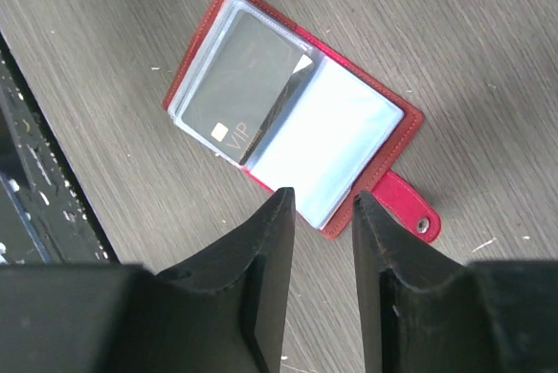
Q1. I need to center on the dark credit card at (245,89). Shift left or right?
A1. left

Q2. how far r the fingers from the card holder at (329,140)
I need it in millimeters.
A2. 114 millimeters

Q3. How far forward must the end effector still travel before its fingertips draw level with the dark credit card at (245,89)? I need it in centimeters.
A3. 11.6 centimeters

